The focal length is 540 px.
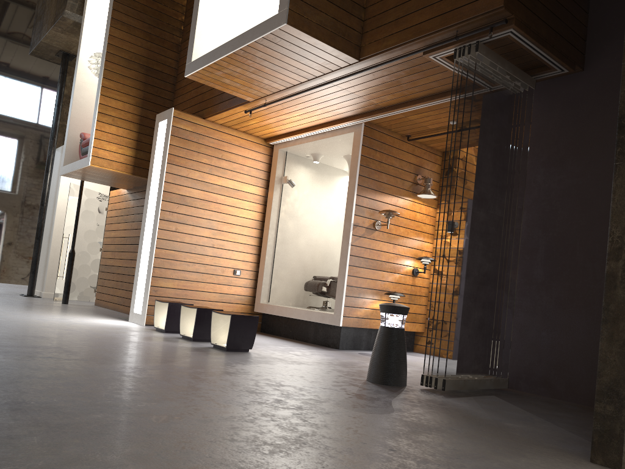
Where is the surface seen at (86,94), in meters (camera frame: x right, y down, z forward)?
(-3.93, -2.91, 9.41)

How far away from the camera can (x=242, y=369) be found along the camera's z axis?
4.53m

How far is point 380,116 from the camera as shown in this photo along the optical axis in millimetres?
6788

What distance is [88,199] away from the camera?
436 inches

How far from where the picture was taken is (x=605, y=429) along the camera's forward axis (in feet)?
8.88

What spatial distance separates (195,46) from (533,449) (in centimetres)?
551

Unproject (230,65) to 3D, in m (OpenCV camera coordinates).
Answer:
(-0.90, -2.14, 5.90)

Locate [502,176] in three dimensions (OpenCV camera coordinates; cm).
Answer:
(172, -77, 490)

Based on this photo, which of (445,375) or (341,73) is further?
(341,73)

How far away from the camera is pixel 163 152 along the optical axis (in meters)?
7.68

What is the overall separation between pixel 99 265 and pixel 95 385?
9068 millimetres

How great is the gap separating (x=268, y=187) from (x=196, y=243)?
157 cm

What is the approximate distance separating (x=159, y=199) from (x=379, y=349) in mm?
4317

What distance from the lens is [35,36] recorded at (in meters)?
11.2

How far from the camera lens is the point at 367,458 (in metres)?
2.36

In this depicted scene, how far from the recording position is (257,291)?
28.0 feet

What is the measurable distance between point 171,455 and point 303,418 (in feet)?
3.40

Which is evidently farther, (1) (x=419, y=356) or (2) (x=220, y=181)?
(2) (x=220, y=181)

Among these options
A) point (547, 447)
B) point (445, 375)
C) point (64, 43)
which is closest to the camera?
point (547, 447)

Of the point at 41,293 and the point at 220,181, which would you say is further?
the point at 41,293

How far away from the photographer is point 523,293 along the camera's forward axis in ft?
17.3

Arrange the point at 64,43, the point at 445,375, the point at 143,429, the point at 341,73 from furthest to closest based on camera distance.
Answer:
1. the point at 64,43
2. the point at 341,73
3. the point at 445,375
4. the point at 143,429

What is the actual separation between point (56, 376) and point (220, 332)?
2.65 meters
